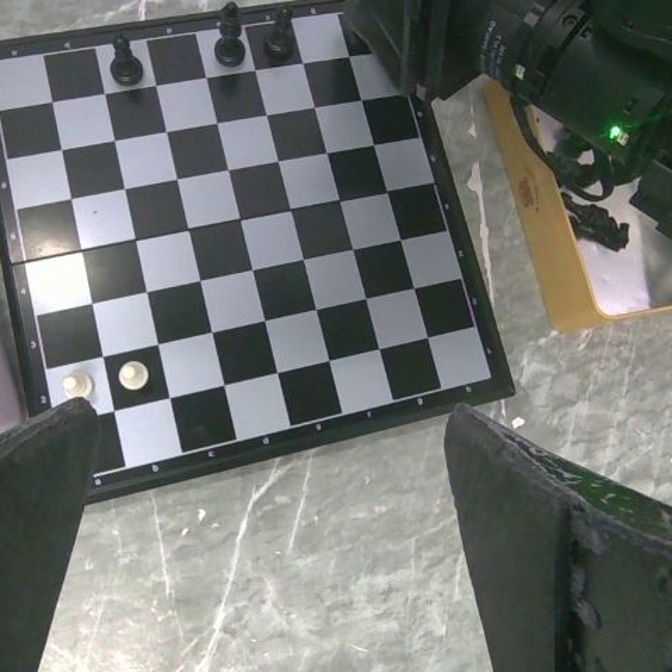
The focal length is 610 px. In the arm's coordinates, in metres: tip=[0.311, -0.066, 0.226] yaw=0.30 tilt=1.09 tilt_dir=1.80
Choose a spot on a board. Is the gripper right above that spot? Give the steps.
Board: pixel (235, 237)
Where the gripper would land: (237, 440)
Offset right in the image ~ -0.004 m
Offset up in the image ~ 0.120 m
Image right, in the arm's axes = (cos(yaw), sin(yaw)) = (cos(0.30), sin(0.30)) = (0.955, 0.296)
Image up, in the arm's axes = (-sin(yaw), cos(yaw)) = (-0.296, 0.955)
Move = offset right * image right + offset up * image up = -0.004 * (0.955, 0.296) + 0.120 * (-0.296, 0.955) = (-0.039, 0.113) m
Target = tip + move = (0.311, -0.066) + (-0.039, 0.113) = (0.272, 0.047) m
Distance to move = sqrt((-0.039)**2 + 0.113**2) = 0.120 m
Lined up (within 0.02 m)? 0.120 >= 0.02, so no
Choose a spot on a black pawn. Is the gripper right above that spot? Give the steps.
Black pawn: pixel (123, 66)
Where the gripper would land: (237, 440)
Offset right in the image ~ -0.074 m
Offset up in the image ~ 0.223 m
Image right, in the arm's axes = (cos(yaw), sin(yaw)) = (cos(0.30), sin(0.30)) = (0.955, 0.296)
Image up, in the arm's axes = (-sin(yaw), cos(yaw)) = (-0.296, 0.955)
Move = offset right * image right + offset up * image up = -0.074 * (0.955, 0.296) + 0.223 * (-0.296, 0.955) = (-0.137, 0.191) m
Target = tip + move = (0.311, -0.066) + (-0.137, 0.191) = (0.174, 0.125) m
Distance to move = sqrt((-0.137)**2 + 0.191**2) = 0.235 m
Lined up (within 0.02 m)? 0.235 >= 0.02, so no
